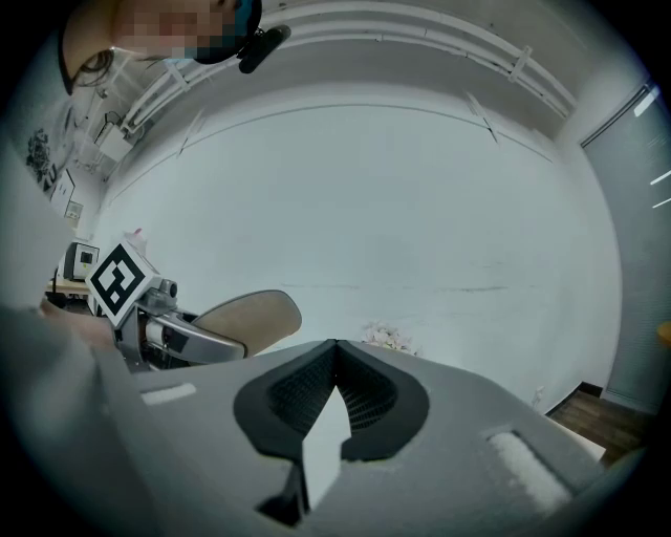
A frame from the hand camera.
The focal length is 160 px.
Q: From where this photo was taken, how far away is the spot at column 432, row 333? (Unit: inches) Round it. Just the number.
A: 20
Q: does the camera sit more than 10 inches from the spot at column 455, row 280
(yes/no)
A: Yes
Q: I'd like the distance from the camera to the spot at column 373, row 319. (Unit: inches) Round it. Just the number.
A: 22
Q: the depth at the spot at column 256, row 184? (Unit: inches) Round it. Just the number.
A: 27
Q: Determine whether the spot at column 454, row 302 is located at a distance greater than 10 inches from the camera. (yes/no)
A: Yes
